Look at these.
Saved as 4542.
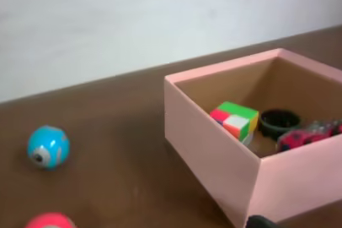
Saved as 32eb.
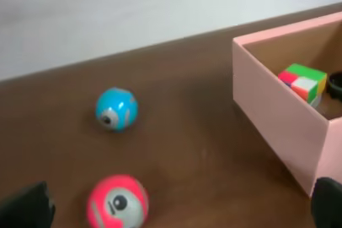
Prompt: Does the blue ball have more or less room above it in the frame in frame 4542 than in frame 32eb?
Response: More.

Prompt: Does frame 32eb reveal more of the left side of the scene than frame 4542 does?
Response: Yes.

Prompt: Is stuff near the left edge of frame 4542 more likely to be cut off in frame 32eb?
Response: No.

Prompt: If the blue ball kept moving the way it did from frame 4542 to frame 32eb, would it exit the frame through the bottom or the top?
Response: The top.

